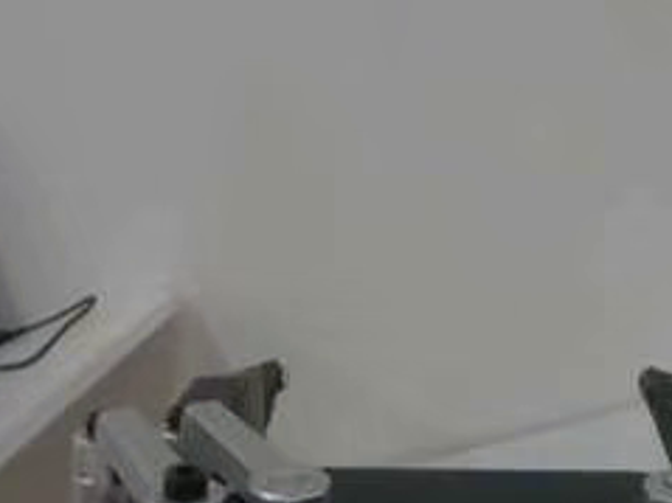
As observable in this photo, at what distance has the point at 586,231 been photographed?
0.74 metres

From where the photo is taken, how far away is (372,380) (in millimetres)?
822

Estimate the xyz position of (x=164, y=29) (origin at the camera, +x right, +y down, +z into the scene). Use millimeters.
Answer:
(-146, -191, 797)

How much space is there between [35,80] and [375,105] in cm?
30.9

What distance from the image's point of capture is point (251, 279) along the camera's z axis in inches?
32.68

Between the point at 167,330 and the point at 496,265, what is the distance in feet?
0.99

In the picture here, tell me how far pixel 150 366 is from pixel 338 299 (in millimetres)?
189

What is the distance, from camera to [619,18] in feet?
2.29

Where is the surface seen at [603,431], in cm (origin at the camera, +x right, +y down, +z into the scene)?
(21.6, 14.4, 74.4)

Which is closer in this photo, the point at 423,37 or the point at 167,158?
the point at 423,37

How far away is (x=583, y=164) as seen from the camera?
733 mm

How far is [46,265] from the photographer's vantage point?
877 millimetres

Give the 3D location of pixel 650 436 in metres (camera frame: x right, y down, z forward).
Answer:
(0.243, 0.142, 0.708)

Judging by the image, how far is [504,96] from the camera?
73.7 centimetres

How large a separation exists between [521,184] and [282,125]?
0.21 metres

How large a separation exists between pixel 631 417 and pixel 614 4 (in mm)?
332

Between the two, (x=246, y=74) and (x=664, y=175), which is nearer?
(x=664, y=175)

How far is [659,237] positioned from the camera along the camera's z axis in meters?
0.73

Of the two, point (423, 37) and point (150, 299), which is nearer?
point (423, 37)

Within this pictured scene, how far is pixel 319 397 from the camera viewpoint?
839 millimetres

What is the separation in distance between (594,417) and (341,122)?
0.32 m
